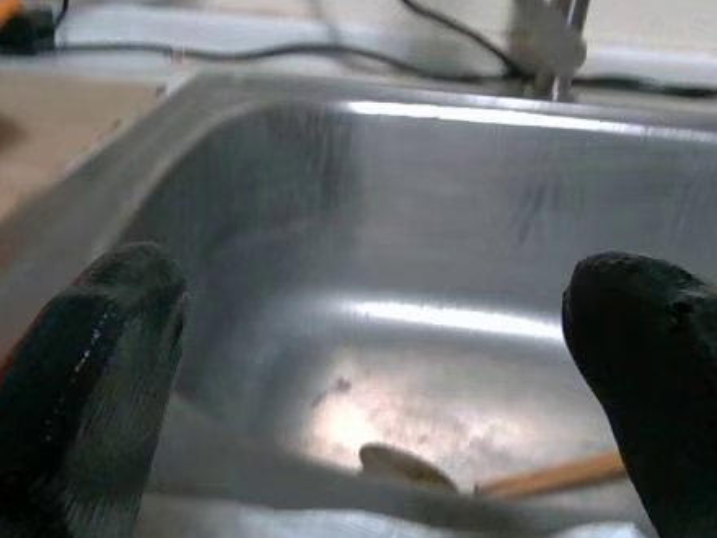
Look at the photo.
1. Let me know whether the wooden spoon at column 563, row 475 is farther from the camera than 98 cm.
No
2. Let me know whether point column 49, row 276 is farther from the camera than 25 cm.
No
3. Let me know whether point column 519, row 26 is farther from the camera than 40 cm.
Yes
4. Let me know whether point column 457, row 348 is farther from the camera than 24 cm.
Yes
